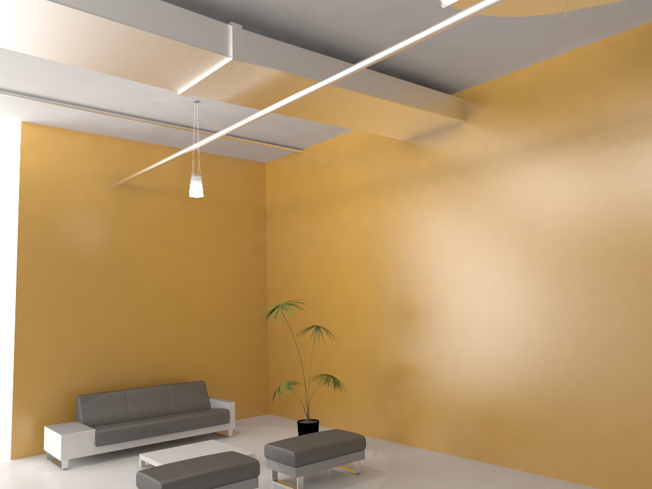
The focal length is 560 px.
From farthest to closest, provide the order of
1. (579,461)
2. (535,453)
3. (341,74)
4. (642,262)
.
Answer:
(535,453), (579,461), (642,262), (341,74)

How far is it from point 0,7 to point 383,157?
5149 millimetres

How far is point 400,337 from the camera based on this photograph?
7.66 m

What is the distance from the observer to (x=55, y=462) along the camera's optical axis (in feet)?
23.1

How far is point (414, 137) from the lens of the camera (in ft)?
25.1

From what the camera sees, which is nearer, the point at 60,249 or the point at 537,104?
the point at 537,104

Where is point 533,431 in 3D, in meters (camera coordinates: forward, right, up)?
(6.14, 2.25, -2.03)

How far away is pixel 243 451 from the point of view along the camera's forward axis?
6.79 meters

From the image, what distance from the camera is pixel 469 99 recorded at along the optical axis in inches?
275

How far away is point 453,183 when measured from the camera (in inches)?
280

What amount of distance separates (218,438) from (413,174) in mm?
4684

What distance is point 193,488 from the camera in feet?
16.3

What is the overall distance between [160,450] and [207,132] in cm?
444

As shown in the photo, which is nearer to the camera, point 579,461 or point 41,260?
point 579,461

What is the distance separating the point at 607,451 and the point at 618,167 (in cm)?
281

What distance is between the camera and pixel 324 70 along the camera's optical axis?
5545mm

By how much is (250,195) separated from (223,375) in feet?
10.4

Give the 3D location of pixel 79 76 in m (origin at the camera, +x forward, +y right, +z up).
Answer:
(6.32, -2.75, 1.89)

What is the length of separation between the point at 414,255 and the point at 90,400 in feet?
15.7

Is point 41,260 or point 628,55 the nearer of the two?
point 628,55

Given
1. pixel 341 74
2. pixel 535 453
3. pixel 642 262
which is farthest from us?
pixel 535 453

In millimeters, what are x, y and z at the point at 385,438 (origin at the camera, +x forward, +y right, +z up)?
(7779, 820, -2671)

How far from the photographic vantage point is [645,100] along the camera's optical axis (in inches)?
214
